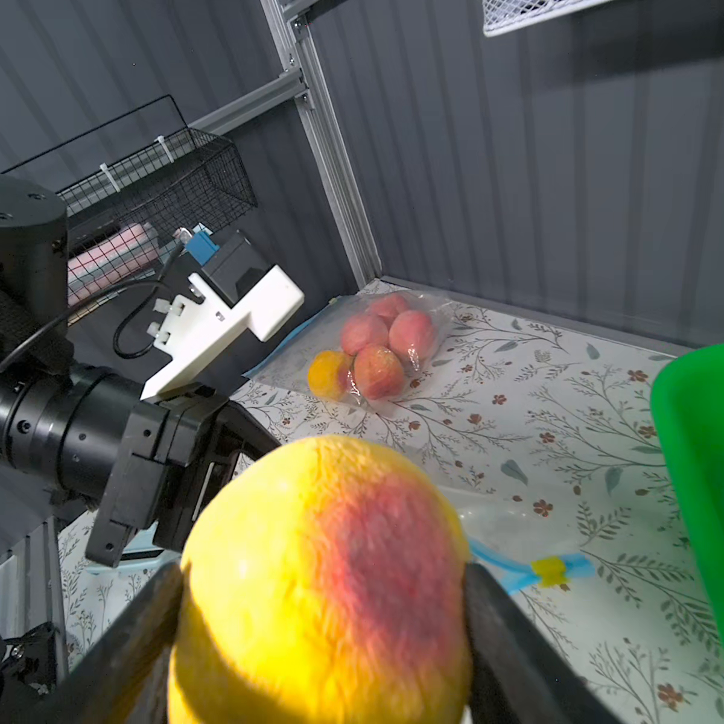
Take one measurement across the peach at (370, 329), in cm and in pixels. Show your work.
Actual size ≈ 7.0 cm
Endpoints: (341, 338), (387, 325)
Size in the image = √((387 - 341)² + (338 - 325)²) = 48 px
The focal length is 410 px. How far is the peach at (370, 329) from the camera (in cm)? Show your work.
Distance = focal length · actual size / size in the image = 410 · 7.0 / 48 = 59.8 cm
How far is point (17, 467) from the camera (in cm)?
18.1
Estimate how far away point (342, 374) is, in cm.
57.0
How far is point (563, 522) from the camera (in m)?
0.376
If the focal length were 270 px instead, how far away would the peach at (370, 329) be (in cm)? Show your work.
Distance = focal length · actual size / size in the image = 270 · 7.0 / 48 = 39.4 cm
